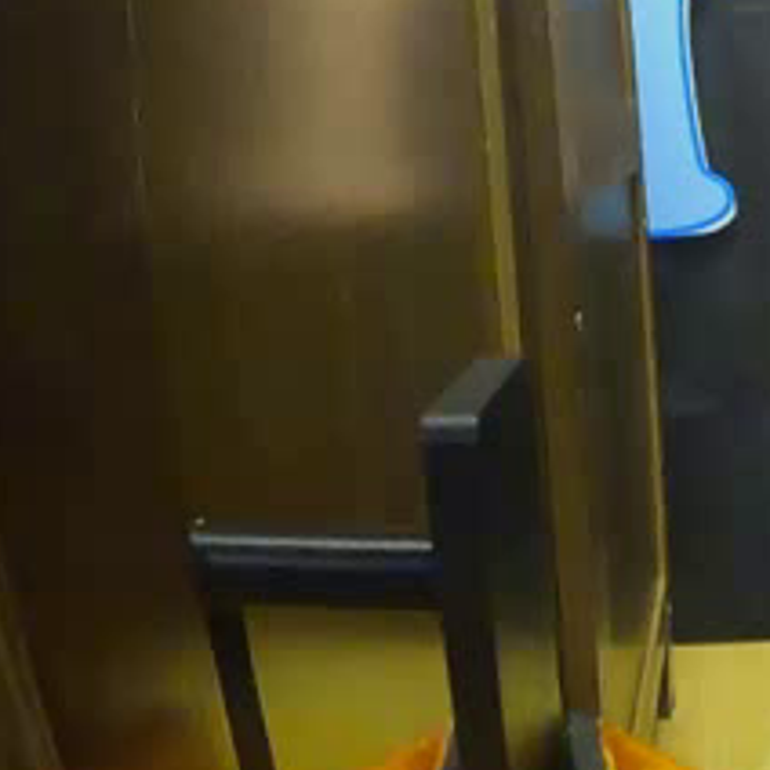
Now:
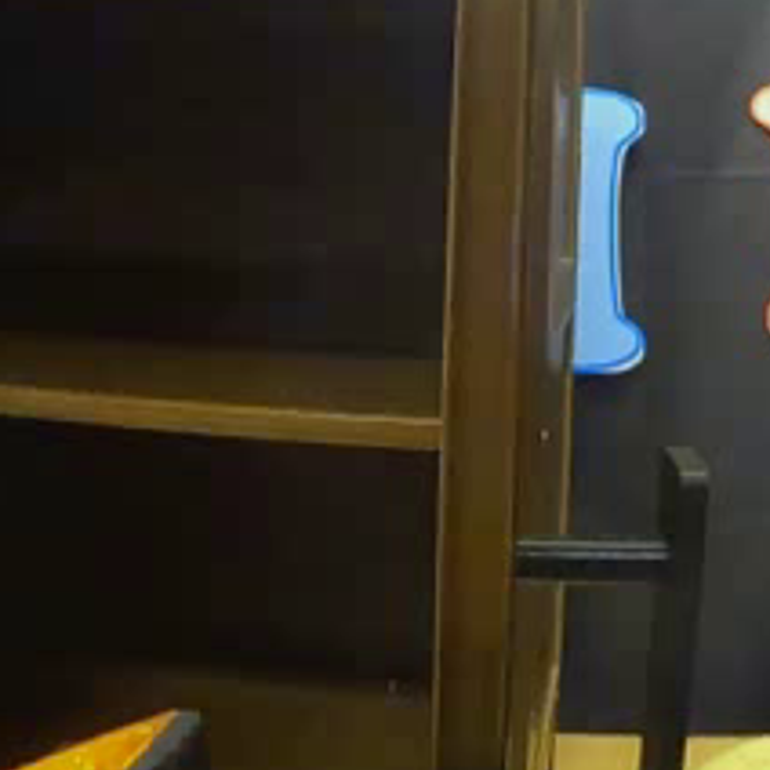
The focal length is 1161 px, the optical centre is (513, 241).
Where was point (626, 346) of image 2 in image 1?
[714, 203]
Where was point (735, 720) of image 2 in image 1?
out of view
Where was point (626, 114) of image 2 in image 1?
out of view
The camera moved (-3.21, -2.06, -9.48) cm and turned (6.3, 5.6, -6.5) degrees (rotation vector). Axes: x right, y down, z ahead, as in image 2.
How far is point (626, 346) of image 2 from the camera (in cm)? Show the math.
Match in image 1: (714, 203)
Lens distortion: too large to triangulate
Estimated depth ≈ 108.1 cm
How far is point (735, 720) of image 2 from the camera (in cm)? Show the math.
Match in image 1: out of view, so can't triangulate
Estimated depth ≈ 106.3 cm
